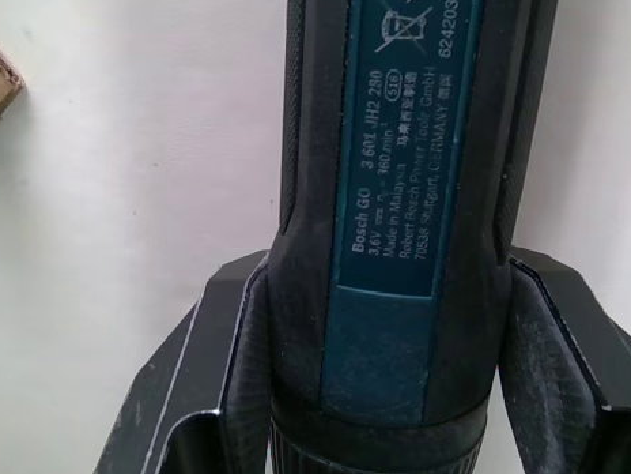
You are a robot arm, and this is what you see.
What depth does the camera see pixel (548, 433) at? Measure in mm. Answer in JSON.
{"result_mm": 69}

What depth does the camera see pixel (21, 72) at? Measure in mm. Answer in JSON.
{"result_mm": 119}

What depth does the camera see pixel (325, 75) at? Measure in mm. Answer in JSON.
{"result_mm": 65}

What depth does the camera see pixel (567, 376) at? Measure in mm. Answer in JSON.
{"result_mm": 64}

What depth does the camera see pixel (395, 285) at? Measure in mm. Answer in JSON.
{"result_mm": 71}

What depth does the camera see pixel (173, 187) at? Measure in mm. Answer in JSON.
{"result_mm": 120}

